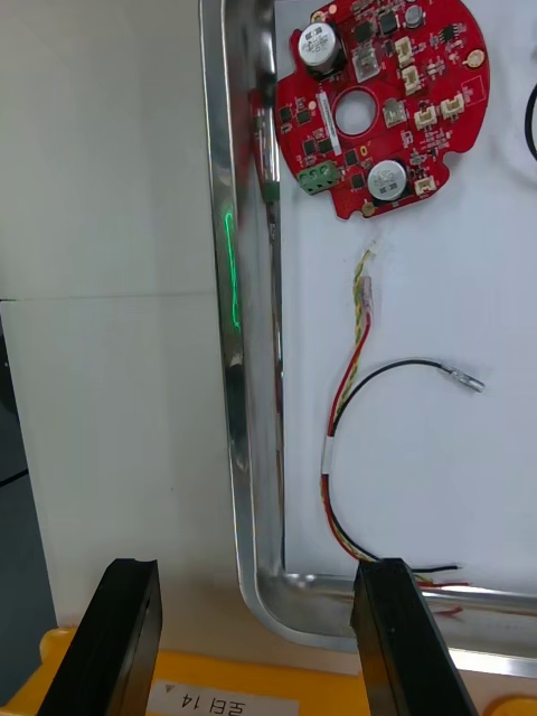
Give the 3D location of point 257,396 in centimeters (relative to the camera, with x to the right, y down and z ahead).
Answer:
(-0.1, 2.0, 22.4)

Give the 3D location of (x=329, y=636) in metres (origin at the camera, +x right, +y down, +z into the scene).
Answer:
(0.039, 0.153, 0.240)

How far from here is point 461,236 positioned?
20.4 centimetres

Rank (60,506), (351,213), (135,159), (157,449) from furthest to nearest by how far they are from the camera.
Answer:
(60,506) → (157,449) → (135,159) → (351,213)

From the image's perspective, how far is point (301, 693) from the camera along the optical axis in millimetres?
270

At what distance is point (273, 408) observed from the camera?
239mm

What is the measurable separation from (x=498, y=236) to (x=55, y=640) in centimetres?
38.1

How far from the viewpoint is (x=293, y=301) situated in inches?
8.98

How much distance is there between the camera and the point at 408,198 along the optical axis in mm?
194

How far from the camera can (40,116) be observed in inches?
9.30

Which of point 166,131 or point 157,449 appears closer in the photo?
point 166,131

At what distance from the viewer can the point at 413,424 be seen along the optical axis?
230 millimetres

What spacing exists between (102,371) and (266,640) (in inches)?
8.08

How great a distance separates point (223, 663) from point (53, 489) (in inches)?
6.50

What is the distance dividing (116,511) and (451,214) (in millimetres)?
262

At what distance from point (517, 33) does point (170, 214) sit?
0.173m

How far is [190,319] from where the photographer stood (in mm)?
245

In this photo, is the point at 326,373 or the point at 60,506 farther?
the point at 60,506

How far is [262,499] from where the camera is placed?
0.237 meters

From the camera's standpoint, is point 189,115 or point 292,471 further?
point 292,471

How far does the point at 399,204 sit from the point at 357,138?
3.5cm

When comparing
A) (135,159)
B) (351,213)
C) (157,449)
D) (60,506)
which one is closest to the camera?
(351,213)

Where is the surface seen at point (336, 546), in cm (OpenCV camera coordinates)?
(4.5, 11.0, 25.7)
